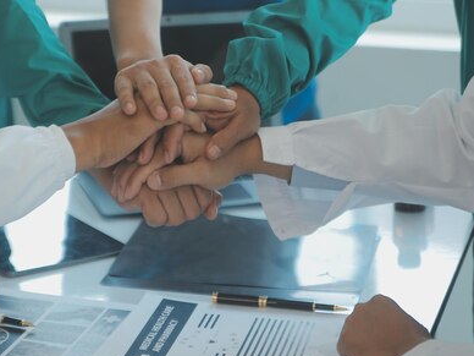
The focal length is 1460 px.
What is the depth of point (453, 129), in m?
1.65
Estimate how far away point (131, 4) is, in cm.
189.8
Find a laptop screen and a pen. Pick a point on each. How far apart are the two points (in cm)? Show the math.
Laptop screen: pixel (174, 40), depth ≈ 204.3 cm
Pen: pixel (273, 302), depth ≈ 161.2 cm
Difference in the image plane ≈ 34.9 cm
Depth difference = 204.3 − 161.2 = 43.1 cm
Total distance = √(difference in the image plane² + depth difference²) = √(34.9² + 43.1²) = 55.5 cm
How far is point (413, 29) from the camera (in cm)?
272.9
